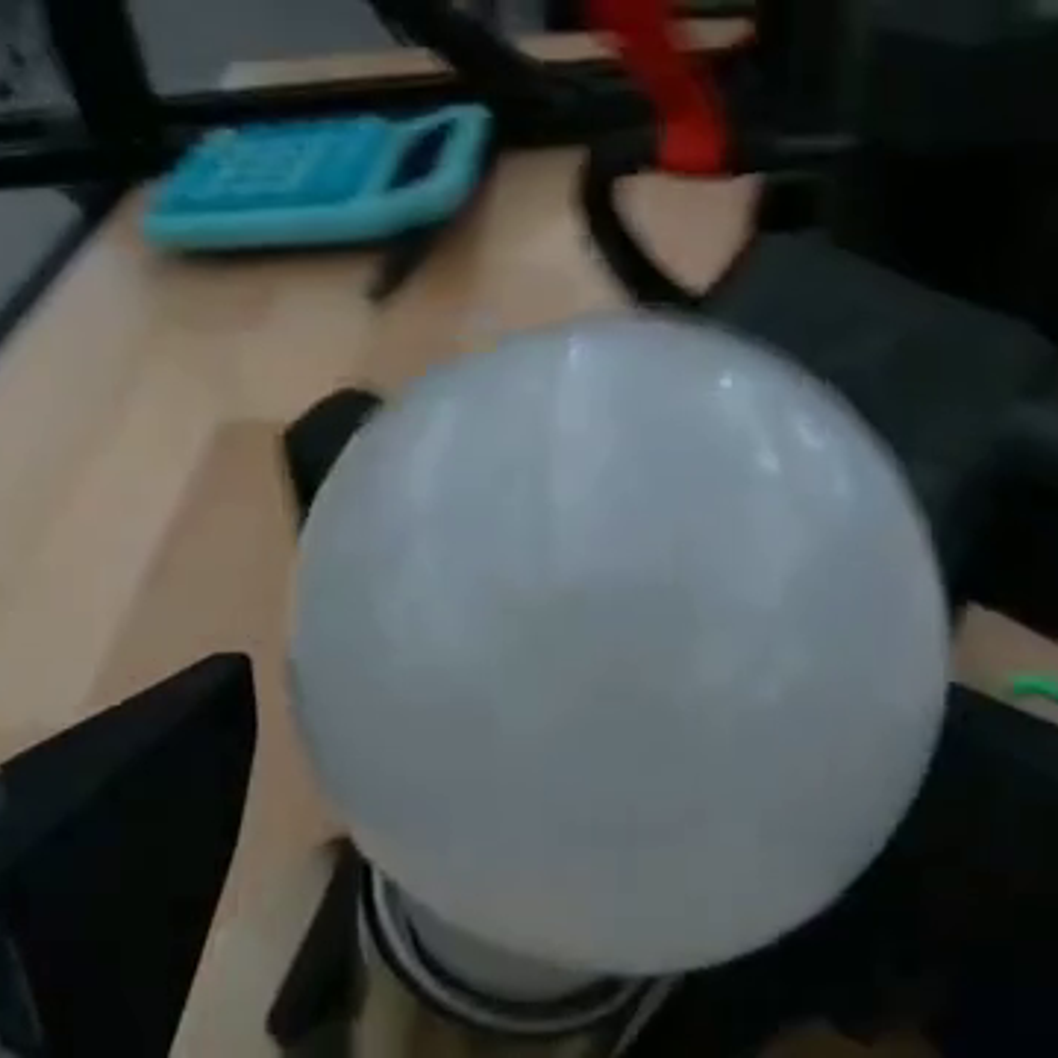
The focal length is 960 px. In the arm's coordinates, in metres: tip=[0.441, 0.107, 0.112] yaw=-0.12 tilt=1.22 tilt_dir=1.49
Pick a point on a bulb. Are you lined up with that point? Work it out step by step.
Bulb: pixel (621, 636)
Where the gripper would land if lowered vertically: (550, 693)
Offset right in the picture ≈ 0.006 m
Offset up in the picture ≈ -0.021 m (measured parallel to the ground, though from here the point appears above the landing spot)
Picture right, in the arm's axes = (cos(yaw), sin(yaw)) = (cos(-0.12), sin(-0.12)) = (0.993, -0.120)
Picture up, in the arm's axes = (-sin(yaw), cos(yaw)) = (0.120, 0.993)
Move = offset right × picture right + offset up × picture up = 0.006 × (0.993, -0.120) + (-0.021) × (0.120, 0.993) = (0.003, -0.022) m
Target = tip + move = (0.441, 0.107) + (0.003, -0.022) = (0.444, 0.085) m
Length of the move = √(0.003² + (-0.022)²) = 0.022 m
Lined up (within 0.02 m)? 0.022 ≥ 0.02, so no
